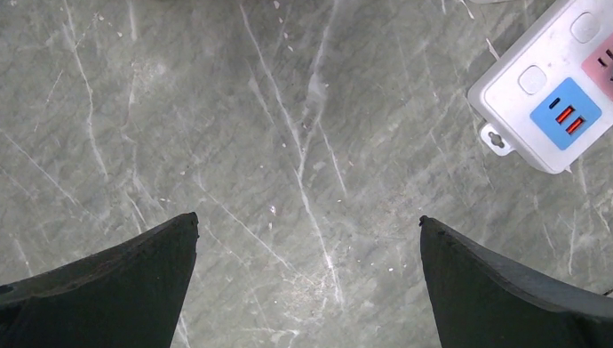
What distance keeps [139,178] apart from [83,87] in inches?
2.95

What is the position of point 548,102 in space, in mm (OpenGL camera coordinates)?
(152, 45, -233)

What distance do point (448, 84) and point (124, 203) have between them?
0.26 metres

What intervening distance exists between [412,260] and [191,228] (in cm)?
19.9

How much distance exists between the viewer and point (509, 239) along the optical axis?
0.28 meters

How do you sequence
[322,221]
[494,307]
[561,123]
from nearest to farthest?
[494,307], [561,123], [322,221]

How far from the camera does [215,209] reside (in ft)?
0.96

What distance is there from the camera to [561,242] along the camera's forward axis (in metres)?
0.28

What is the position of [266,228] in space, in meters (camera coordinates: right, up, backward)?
(-0.030, -0.041, -0.295)

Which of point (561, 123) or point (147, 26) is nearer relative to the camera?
point (561, 123)

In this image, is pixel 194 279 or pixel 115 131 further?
pixel 194 279

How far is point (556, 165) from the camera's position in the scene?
24.1cm

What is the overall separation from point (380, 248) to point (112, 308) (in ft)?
0.74

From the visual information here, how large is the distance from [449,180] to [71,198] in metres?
0.29

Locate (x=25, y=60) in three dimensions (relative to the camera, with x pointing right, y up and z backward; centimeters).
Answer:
(-20.0, 8.1, -28.0)

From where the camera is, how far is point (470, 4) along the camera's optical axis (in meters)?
0.25

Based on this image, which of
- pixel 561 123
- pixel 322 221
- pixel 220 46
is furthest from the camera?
pixel 322 221

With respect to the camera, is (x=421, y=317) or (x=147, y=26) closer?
(x=147, y=26)

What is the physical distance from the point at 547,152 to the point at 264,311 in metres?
0.24

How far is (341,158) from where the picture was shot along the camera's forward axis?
0.918 feet

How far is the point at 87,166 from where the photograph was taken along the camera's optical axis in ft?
0.96

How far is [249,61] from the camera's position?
270 mm

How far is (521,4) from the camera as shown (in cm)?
25.0
